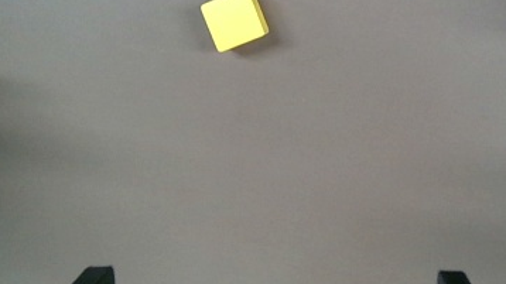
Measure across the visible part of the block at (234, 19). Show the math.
Physical size ≈ 5.9 cm
Endpoints: (206, 30), (263, 9)
Size in the image = √((263 - 206)² + (30 - 9)²) = 61 px
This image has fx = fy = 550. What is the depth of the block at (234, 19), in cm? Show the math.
Depth = focal length · physical size / size in the image = 550 · 5.9 / 61 = 53.2 cm
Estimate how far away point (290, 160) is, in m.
0.598
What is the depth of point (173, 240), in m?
0.615
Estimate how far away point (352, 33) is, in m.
0.577
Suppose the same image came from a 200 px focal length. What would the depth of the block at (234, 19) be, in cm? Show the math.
Depth = focal length · physical size / size in the image = 200 · 5.9 / 61 = 19.3 cm
